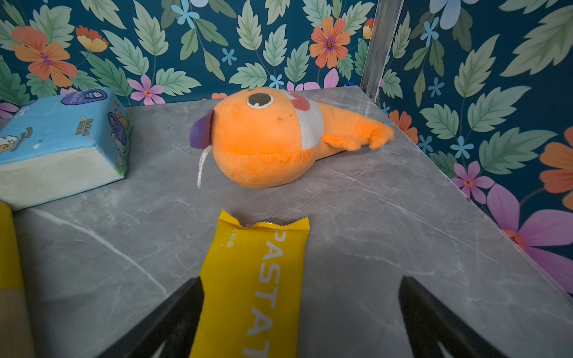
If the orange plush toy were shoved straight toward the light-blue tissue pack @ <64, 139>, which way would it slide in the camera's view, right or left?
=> left
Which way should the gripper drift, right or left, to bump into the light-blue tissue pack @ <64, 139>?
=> left
